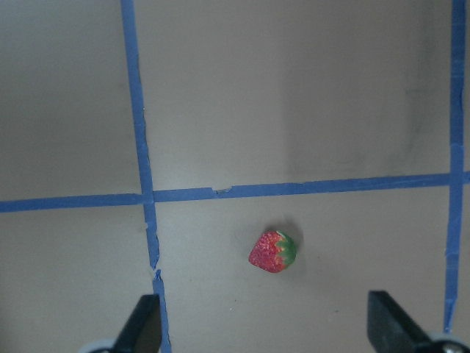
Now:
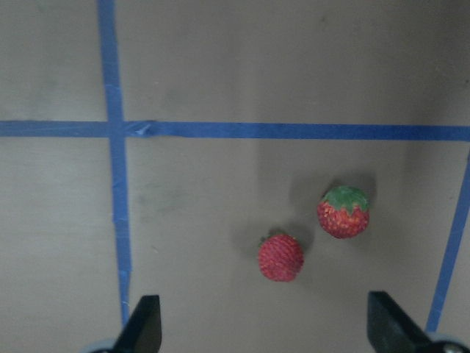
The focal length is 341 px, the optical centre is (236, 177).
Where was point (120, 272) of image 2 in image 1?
[445, 300]
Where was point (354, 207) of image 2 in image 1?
out of view
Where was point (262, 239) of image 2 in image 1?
out of view
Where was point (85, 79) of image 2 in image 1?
[435, 141]
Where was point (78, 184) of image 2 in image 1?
[419, 225]
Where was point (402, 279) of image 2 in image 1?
out of view
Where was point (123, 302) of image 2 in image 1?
[444, 328]
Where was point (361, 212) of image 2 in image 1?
out of view
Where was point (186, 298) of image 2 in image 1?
out of view
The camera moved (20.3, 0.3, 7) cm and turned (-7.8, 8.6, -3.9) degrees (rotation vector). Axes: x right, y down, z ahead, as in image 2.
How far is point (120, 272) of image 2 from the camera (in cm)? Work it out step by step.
Same point in image 1: (445, 300)
Lens distortion: small
Corrected for the turn = (445, 300) rotated by (7.8, -8.6, 3.9) degrees = (368, 254)
Disparity in x = 368 − 120 = 248 px
Pixels from centre = 368 − 236 = 132 px
Depth = (focal length × move right − pixels from centre × move ahead) / disparity = (341 × 20.3 − 132 × 7) / 248 = (6922.3 − 924) / 248 = 5998.3 / 248 = 24.2 cm
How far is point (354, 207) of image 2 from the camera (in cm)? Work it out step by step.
Same point in image 1: out of view, so can't triangulate
Estimated depth ≈ 20.6 cm
